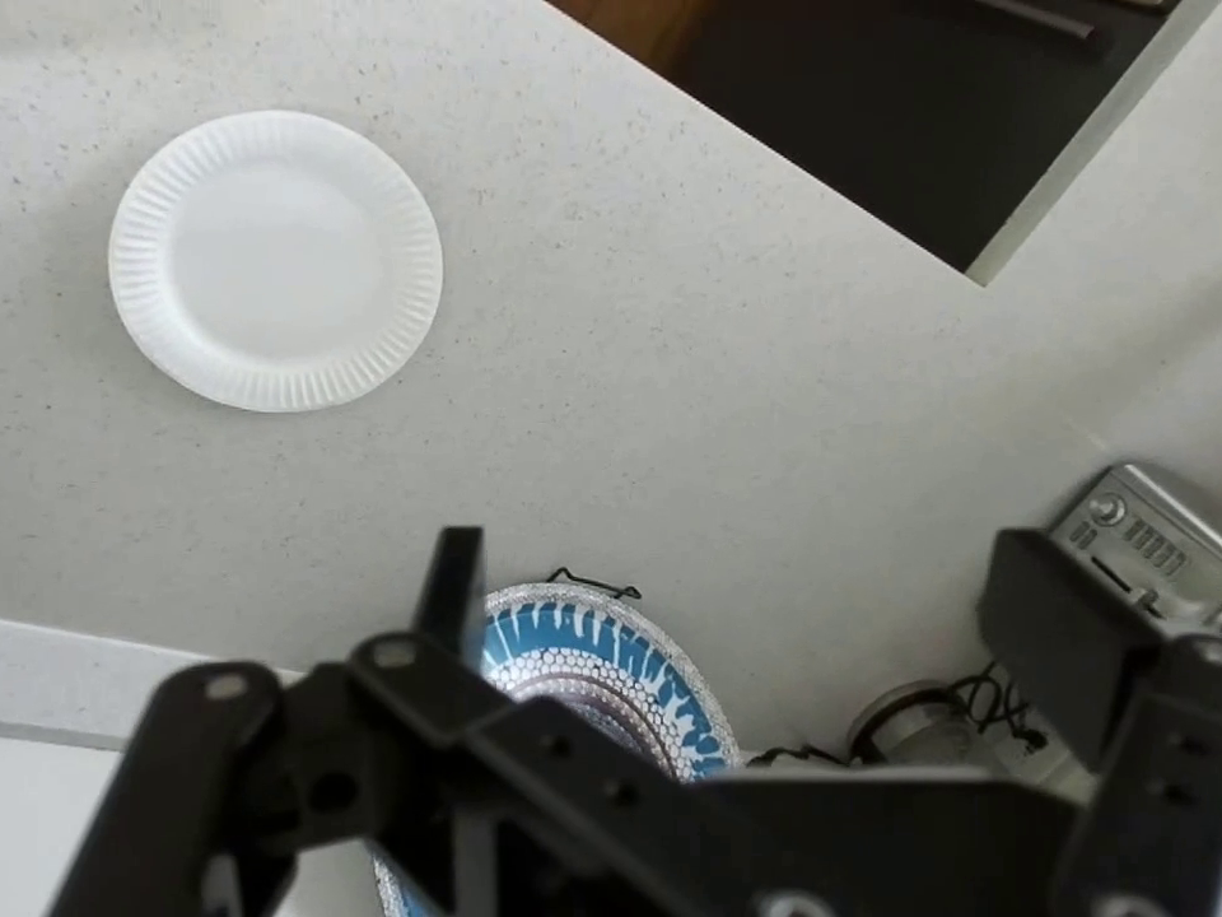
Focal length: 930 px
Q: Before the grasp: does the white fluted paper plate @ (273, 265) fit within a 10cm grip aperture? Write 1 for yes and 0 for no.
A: 0
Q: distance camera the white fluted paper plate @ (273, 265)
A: about 66.6cm
